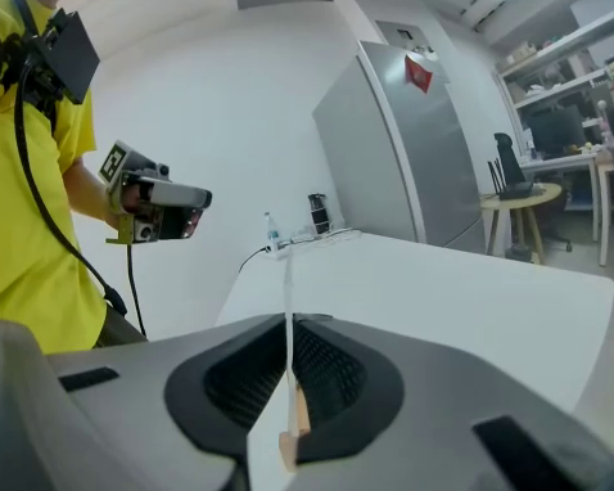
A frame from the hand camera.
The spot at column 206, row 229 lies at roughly 43.8 inches from the camera.
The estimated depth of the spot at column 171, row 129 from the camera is 37.8 inches.
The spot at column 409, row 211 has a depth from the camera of 26.8 inches.
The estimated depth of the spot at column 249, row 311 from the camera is 18.2 inches.
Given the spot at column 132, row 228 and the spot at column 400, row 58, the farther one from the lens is the spot at column 400, row 58.
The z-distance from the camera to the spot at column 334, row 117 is 34.1 inches.
